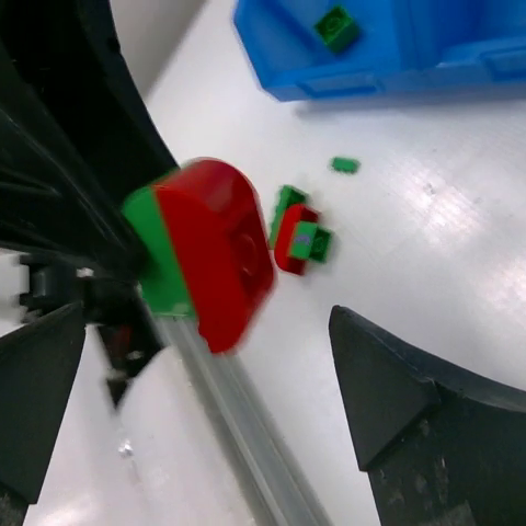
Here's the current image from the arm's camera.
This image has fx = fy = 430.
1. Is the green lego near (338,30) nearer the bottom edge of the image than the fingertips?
no
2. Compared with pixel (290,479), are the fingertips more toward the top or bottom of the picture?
top
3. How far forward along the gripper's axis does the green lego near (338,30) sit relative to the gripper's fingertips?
34.3 cm
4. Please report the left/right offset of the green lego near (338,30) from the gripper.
11.2 cm right
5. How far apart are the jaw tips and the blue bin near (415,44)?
26.4 cm
